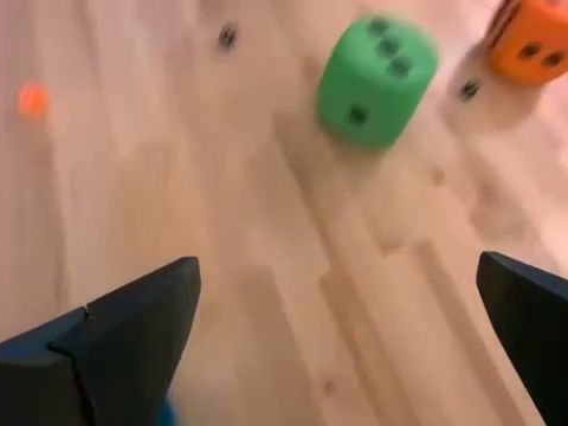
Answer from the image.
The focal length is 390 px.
Operator: If the robot finishes with the orange die seen at (x=543, y=31) and moves on to the bright green die seen at (x=380, y=70), is its sideways motion in the image to the left or right?
Robot: Left.
Operator: Looking at this photo's reflection in a mirror, which side of the picture is the bright green die seen at (x=380, y=70) on, right or left?
Robot: Left.
